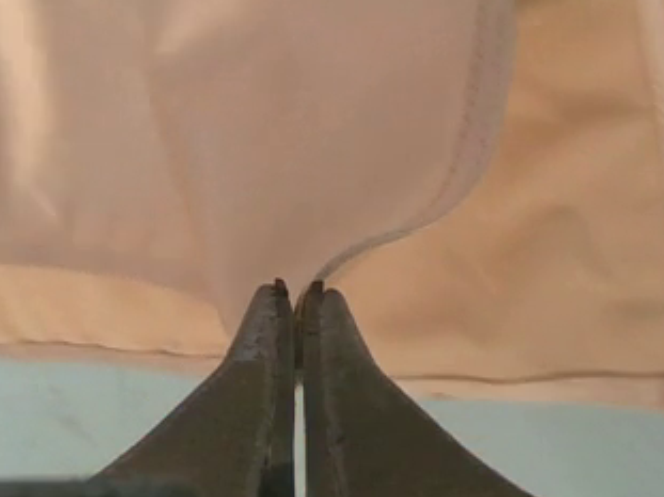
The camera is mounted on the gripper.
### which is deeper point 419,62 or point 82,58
point 82,58

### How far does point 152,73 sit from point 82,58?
2.3 cm

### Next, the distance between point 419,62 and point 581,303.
6.7 cm

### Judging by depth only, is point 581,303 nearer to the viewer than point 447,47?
no

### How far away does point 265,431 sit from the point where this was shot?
8.8 cm

